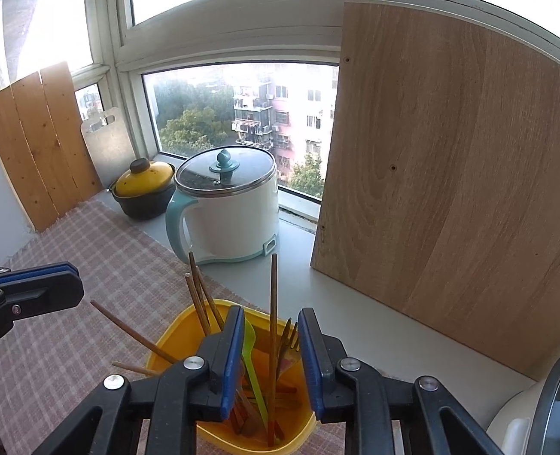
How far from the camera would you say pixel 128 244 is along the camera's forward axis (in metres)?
0.497

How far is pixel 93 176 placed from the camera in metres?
0.660

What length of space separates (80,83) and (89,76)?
0.117 ft

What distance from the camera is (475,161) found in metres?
0.230

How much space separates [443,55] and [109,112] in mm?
838

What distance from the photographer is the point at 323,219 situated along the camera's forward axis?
0.395 metres

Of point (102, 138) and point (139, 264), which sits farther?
point (102, 138)

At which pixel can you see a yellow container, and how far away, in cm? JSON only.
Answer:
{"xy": [257, 444], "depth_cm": 22.4}

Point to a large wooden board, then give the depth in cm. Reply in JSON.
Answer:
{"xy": [458, 182], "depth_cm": 25.3}

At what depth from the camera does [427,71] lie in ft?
0.726

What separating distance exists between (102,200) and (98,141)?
0.611 ft

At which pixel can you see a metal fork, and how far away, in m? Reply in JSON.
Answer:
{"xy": [289, 337], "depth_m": 0.207}

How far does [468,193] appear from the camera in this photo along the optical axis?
0.820 ft

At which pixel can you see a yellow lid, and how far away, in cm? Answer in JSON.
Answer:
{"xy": [145, 186], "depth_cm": 52.1}

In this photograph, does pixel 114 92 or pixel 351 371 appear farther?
pixel 114 92

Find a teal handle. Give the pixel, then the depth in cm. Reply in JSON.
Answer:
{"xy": [175, 227], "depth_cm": 37.0}

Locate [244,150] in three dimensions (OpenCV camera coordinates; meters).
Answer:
(-0.065, -0.142, 0.471)

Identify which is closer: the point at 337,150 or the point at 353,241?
the point at 337,150

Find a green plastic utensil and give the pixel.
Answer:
[248,349]

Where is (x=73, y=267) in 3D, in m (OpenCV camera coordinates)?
(-0.108, 0.019, 0.106)

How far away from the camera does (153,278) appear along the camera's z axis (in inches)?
16.87

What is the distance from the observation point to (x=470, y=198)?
0.250 metres

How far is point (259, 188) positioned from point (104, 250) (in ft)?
1.248
